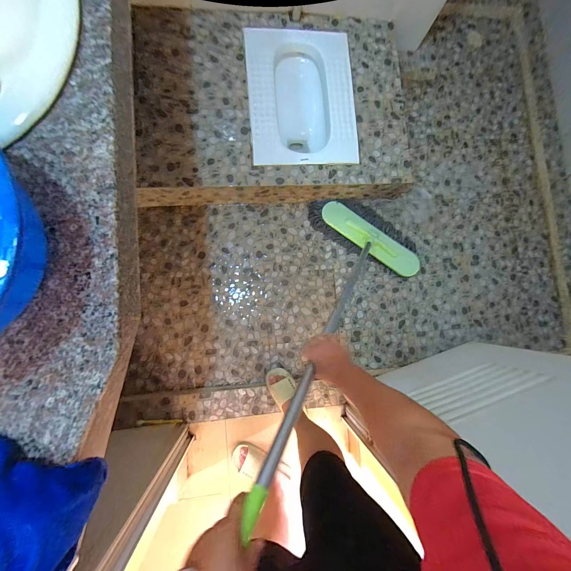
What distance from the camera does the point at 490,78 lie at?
4.266ft

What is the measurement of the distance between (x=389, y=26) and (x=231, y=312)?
129.5 centimetres

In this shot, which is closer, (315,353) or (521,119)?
(315,353)

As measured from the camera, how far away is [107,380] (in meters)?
0.362

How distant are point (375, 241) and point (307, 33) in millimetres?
830

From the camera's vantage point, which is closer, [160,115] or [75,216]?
[75,216]

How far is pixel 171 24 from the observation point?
37.71 inches

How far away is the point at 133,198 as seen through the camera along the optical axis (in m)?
0.476

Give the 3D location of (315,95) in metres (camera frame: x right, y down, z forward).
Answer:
(0.122, -0.767, 1.101)

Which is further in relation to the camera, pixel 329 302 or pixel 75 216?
pixel 329 302

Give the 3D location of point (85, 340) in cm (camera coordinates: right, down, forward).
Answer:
(-26.6, 7.3, 36.2)

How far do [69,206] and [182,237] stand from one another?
723 millimetres

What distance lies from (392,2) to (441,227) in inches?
35.80

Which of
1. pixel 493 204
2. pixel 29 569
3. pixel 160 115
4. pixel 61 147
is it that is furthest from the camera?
pixel 493 204

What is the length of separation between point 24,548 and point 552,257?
1867 millimetres

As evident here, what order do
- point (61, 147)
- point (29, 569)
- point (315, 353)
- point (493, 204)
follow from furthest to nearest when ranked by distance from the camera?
point (493, 204) → point (315, 353) → point (61, 147) → point (29, 569)

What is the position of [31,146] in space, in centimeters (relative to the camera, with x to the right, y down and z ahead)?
(-35.0, -19.1, 37.6)

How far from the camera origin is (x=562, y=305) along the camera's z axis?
126.2cm

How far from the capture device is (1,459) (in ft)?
0.997

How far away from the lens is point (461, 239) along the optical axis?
1.234 m

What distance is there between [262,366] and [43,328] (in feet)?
2.633

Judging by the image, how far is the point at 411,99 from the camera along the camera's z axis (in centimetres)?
124.6

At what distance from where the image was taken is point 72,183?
0.379m
